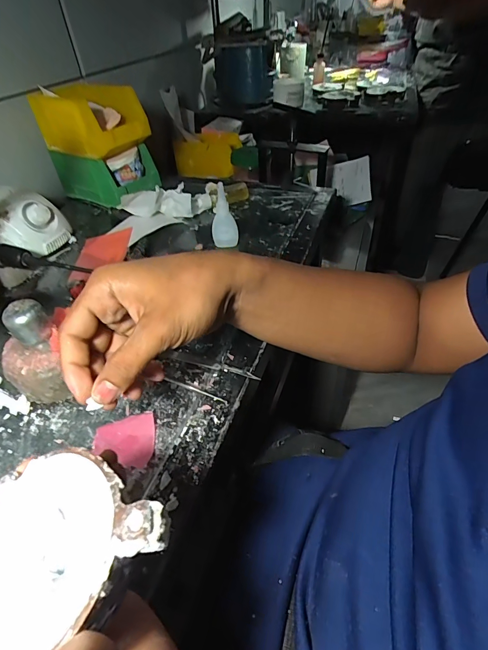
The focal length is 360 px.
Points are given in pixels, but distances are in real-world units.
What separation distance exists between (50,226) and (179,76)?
744 mm

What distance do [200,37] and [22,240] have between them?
0.923 meters

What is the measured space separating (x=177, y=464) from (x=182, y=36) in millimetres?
1137

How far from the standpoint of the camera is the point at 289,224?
1.815ft

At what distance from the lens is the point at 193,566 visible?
0.306 meters

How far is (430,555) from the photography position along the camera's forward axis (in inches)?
7.77

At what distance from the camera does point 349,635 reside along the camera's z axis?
0.702 feet

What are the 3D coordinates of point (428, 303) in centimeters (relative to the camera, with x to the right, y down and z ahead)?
(18.6, -2.1, 36.7)

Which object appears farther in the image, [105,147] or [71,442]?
[105,147]

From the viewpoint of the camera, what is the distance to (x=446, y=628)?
170mm

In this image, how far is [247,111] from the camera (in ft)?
3.442

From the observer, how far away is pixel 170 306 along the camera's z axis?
23.7cm

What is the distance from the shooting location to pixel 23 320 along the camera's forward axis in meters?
0.292

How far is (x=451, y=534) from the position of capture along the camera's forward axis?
7.86 inches

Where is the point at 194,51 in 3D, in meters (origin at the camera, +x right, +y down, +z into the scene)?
(-0.139, -0.776, 1.033)

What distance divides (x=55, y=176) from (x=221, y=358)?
0.534 m

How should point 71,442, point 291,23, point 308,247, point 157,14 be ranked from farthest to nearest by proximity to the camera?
point 291,23 > point 157,14 > point 308,247 > point 71,442

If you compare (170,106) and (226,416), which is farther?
(170,106)

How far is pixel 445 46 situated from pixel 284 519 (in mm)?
1317

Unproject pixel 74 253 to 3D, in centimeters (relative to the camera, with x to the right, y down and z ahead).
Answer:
(-25.4, -10.7, 54.7)

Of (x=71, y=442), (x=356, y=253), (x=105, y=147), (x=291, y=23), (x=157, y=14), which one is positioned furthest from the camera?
(x=291, y=23)

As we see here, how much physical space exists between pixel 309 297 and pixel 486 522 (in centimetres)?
18.7

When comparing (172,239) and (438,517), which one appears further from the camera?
(172,239)
